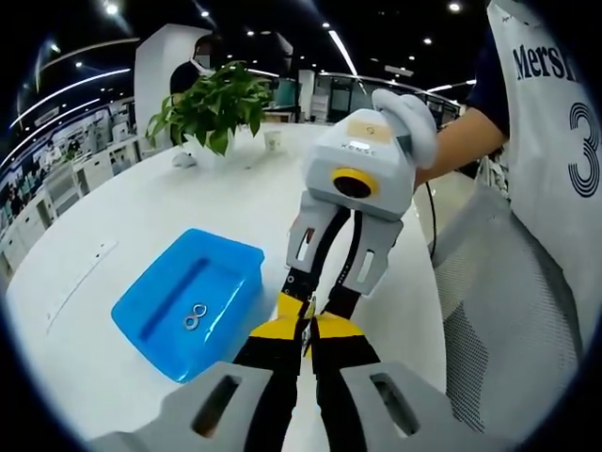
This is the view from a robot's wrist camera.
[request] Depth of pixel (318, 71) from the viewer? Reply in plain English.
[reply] The depth at pixel (318, 71) is 186.1 in.
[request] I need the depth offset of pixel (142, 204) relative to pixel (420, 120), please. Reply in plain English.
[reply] Along the optical axis, pixel (142, 204) is offset behind pixel (420, 120) by 11.6 in.
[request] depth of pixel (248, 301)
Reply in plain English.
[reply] The depth at pixel (248, 301) is 8.3 in.
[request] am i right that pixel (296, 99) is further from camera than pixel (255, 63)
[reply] No.
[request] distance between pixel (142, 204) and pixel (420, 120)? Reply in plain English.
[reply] Pixel (142, 204) and pixel (420, 120) sit about 22.7 in from each other.
